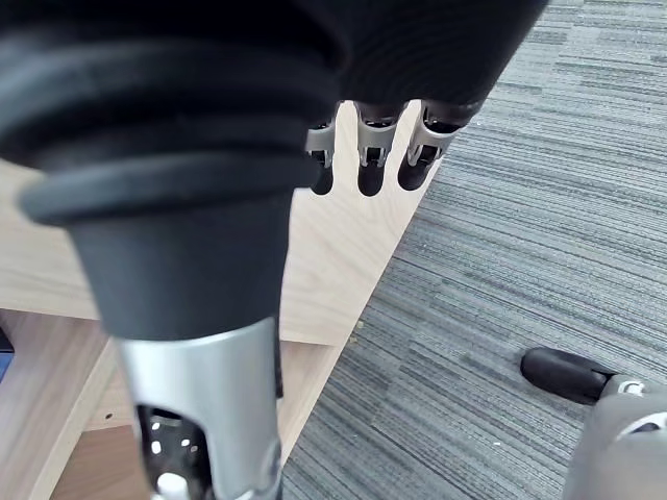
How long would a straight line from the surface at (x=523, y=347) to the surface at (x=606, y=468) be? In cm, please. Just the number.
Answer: 29.2
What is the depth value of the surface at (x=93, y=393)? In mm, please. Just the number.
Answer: 258
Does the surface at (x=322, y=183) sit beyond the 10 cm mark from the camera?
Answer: yes
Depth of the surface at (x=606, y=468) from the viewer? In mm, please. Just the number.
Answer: 239
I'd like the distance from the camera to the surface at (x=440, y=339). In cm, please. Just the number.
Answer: 56.9
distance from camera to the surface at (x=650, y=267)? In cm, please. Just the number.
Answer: 46.1
